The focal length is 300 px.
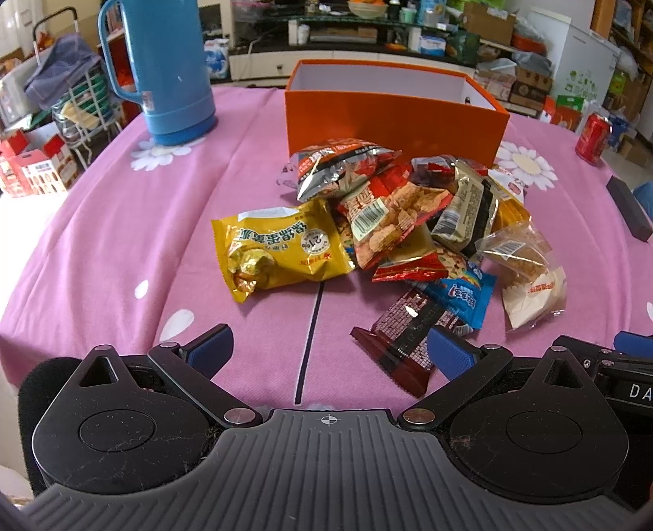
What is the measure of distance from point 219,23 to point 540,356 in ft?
6.324

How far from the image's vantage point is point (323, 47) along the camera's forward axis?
1308 mm

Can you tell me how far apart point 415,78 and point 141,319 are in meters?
0.499

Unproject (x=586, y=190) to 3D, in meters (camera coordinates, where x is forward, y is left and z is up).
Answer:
(0.391, -0.448, 0.116)

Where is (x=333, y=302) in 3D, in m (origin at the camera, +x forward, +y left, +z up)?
(0.253, 0.000, -0.038)

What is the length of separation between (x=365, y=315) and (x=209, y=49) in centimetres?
175.8

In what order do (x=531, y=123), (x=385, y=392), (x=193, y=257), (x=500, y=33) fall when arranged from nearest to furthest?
(x=385, y=392) < (x=193, y=257) < (x=531, y=123) < (x=500, y=33)

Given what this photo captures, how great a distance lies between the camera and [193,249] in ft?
0.939

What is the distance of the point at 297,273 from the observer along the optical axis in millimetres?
242

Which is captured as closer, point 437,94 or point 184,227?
point 184,227

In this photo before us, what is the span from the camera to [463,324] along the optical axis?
0.715 feet

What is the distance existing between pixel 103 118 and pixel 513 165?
1.553 metres

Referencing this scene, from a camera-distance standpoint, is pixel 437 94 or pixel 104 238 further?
pixel 437 94

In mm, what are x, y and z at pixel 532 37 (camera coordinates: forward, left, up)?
(1165, -1197, 1316)

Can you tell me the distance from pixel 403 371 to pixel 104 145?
1.581 m

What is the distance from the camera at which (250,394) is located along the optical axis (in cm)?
20.0

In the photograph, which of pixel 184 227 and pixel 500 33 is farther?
pixel 500 33

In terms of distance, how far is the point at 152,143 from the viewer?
43.8 cm

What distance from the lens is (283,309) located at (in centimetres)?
24.7

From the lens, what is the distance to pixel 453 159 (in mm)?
290

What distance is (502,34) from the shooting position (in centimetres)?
120.7

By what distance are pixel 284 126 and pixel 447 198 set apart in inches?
13.23

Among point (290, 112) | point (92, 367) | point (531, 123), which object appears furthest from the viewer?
point (531, 123)
